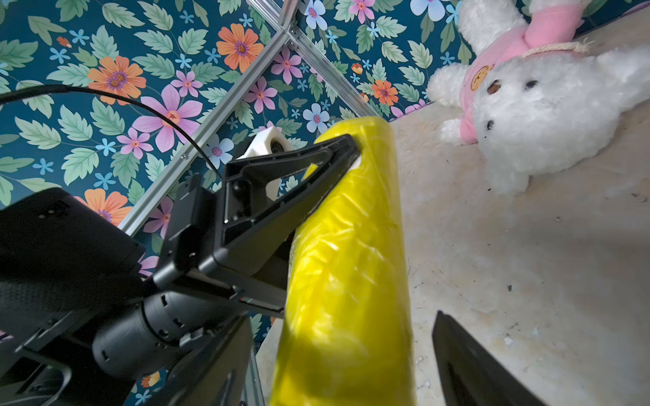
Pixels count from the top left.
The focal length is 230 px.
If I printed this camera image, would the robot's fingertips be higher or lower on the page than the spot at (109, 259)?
Lower.
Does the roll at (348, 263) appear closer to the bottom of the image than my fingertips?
No.
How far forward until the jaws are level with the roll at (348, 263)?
10 mm.
